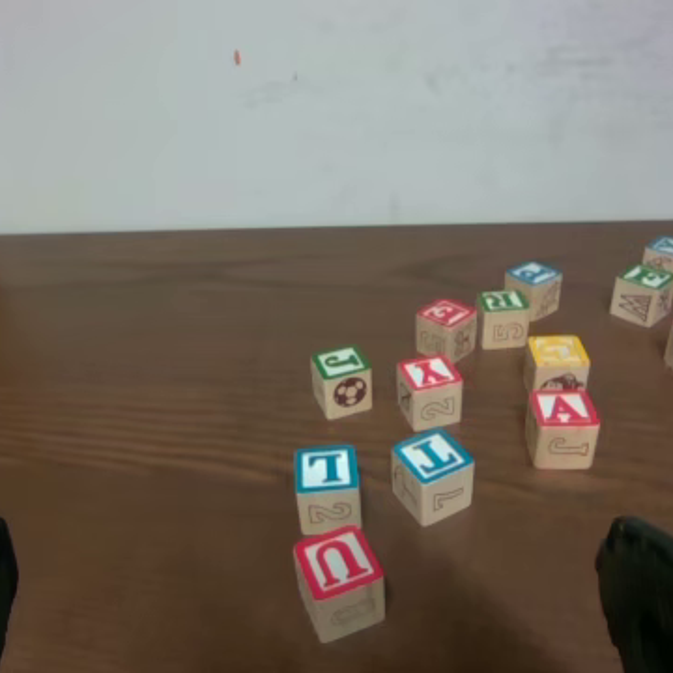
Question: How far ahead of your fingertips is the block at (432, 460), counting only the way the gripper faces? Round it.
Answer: 17 cm

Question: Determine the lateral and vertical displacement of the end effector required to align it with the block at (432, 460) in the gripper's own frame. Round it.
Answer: Right by 6 cm / down by 11 cm

